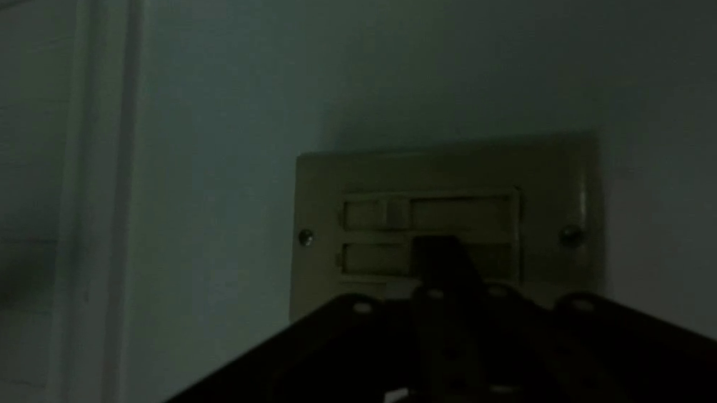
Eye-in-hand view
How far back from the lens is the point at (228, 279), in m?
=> 0.27 metres
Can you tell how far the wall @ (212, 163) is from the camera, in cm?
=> 28 centimetres
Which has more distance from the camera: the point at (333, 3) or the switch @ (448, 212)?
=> The point at (333, 3)
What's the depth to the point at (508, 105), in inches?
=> 9 inches
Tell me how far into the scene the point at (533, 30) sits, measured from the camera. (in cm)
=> 23 centimetres
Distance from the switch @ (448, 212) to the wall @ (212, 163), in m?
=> 0.15 metres
